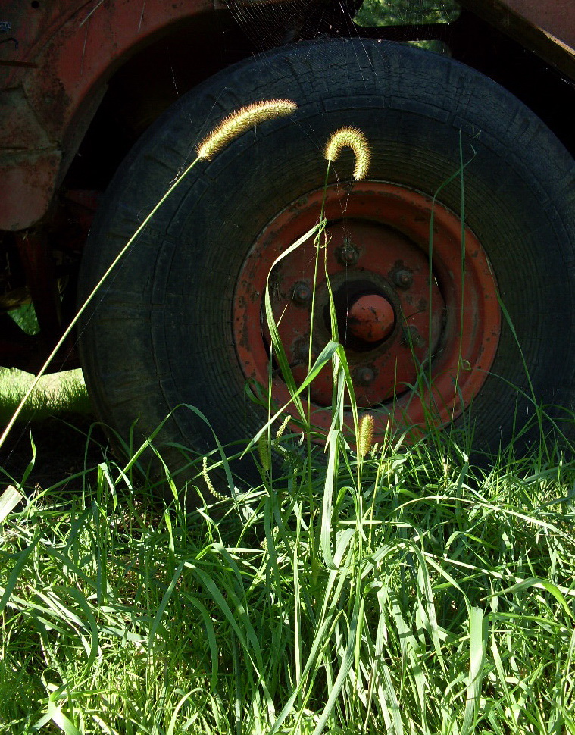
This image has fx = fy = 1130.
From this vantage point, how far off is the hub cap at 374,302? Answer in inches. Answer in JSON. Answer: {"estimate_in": 66.1}
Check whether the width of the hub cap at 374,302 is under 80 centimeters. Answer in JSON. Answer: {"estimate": true}
